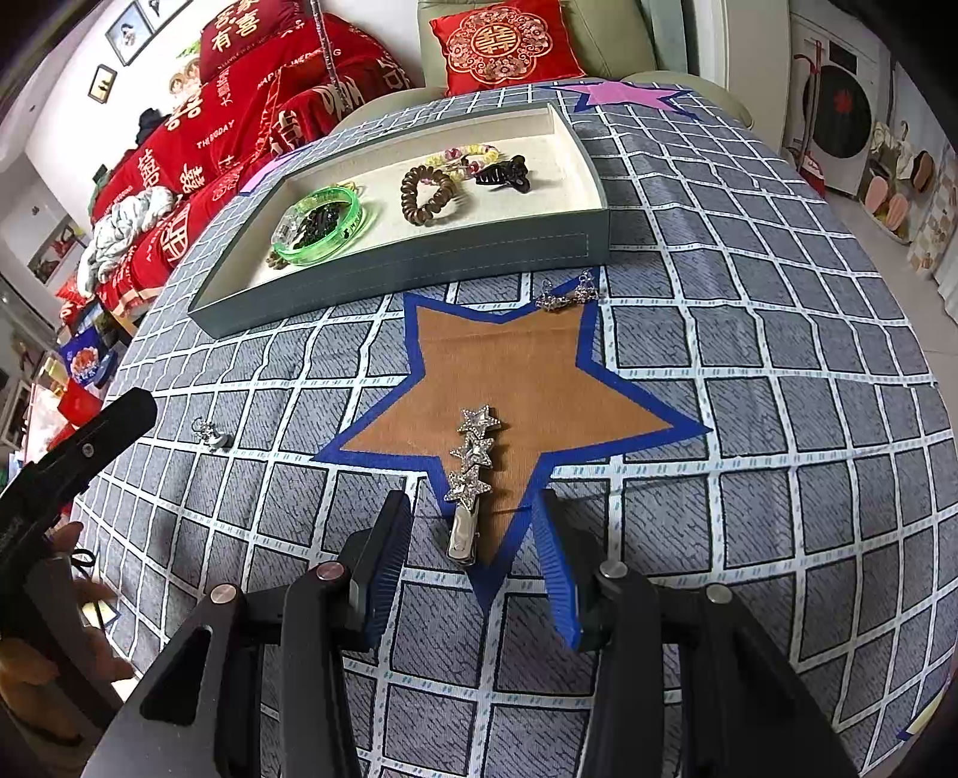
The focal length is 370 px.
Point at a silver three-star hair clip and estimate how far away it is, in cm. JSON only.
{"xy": [467, 485], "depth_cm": 13.3}
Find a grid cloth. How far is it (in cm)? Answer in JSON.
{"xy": [743, 306], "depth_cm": 14.2}
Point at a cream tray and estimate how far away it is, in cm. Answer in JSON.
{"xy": [494, 230], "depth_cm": 16.0}
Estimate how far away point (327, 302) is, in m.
0.21
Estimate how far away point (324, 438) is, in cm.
16.6
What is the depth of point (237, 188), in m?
0.91
